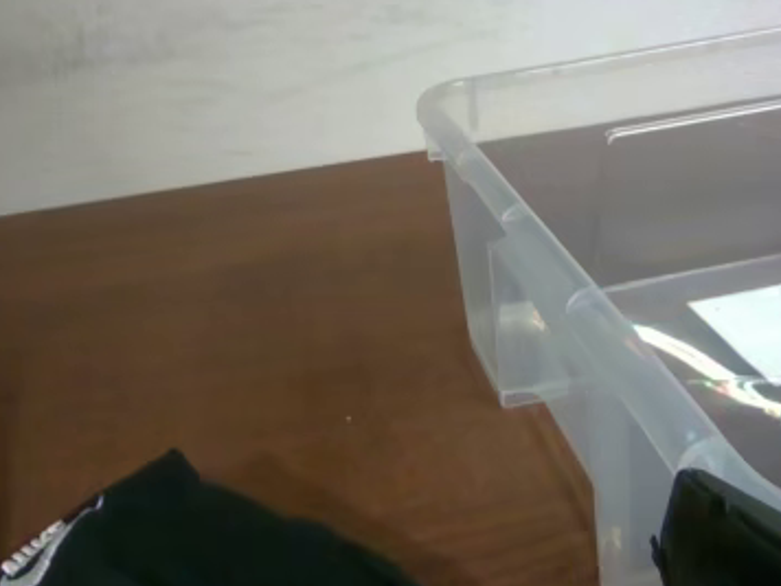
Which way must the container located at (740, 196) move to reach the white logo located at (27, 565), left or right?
left
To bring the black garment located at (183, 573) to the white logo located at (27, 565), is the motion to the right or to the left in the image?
left
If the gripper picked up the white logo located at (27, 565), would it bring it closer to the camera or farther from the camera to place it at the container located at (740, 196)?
farther
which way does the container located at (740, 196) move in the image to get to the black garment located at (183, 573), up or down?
down
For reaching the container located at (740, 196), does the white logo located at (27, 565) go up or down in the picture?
up
